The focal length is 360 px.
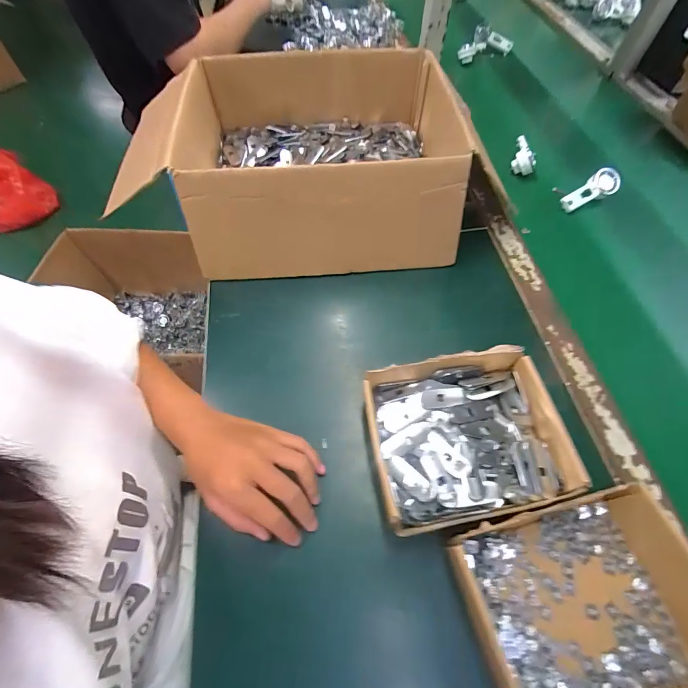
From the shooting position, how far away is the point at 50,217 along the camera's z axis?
160.8 centimetres

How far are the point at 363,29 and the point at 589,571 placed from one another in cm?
108.2

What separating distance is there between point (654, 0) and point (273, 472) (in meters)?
1.04

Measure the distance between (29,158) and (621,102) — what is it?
1989 mm

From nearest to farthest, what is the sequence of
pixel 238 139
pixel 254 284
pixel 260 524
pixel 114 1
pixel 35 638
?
pixel 35 638 → pixel 260 524 → pixel 254 284 → pixel 238 139 → pixel 114 1

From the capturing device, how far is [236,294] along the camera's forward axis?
46.5 cm

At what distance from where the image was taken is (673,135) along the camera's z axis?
0.66 meters

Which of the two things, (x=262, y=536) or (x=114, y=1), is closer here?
(x=262, y=536)

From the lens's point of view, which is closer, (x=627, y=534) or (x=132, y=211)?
(x=627, y=534)

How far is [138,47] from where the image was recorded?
2.388ft

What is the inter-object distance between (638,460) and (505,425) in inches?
5.46

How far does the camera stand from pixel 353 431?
1.204ft

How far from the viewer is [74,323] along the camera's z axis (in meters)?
0.29

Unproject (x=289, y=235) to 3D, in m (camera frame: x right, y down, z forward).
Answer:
(-0.066, -0.130, 0.430)

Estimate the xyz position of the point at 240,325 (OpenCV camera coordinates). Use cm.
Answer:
(-12.9, -2.3, 44.3)

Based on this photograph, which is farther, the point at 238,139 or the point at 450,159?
the point at 238,139

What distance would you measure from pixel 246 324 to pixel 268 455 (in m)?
0.19

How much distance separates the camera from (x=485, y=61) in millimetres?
835

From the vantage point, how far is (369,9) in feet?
2.74

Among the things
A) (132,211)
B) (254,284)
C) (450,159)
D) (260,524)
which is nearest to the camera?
(260,524)

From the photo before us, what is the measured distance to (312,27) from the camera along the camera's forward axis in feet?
2.79

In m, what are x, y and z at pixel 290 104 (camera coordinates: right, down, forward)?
(-0.084, -0.376, 0.560)

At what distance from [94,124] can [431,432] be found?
2.24 metres
